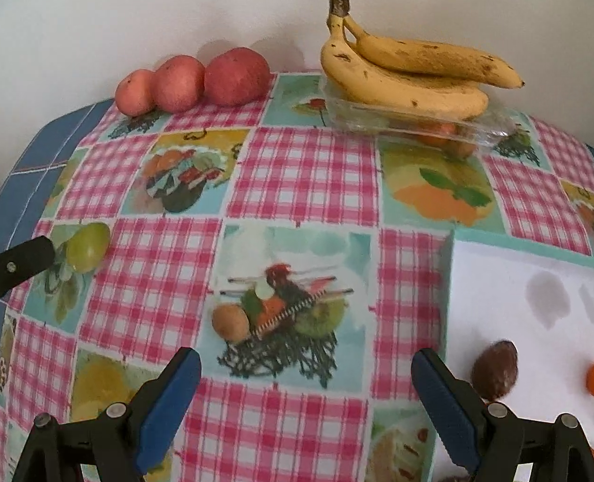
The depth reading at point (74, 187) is 284 mm.
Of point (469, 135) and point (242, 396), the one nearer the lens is point (242, 396).
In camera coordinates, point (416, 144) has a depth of 263 mm.
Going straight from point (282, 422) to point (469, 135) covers 270 mm.
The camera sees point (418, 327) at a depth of 180 mm.
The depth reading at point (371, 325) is 184 mm.
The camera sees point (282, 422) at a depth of 157 mm.
